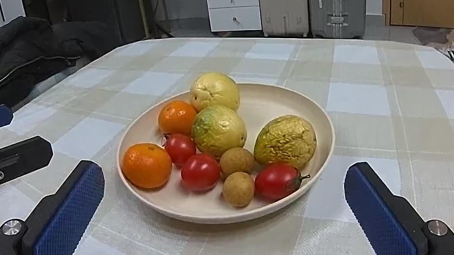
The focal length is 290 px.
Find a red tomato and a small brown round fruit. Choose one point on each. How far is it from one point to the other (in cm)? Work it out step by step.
Red tomato: at (201, 171), depth ≈ 21.6 cm
Small brown round fruit: at (238, 190), depth ≈ 20.0 cm
Gap across the image ≈ 2.9 cm
Depth gap = 21.6 - 20.0 = 1.6 cm
Distance = √(gap across the image² + depth gap²) = √(2.9² + 1.6²) = 3.3 cm
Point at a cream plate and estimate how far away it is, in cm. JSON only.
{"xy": [262, 101], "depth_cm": 33.1}
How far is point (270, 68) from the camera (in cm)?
44.2
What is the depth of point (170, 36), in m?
2.278
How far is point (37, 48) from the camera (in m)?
0.751
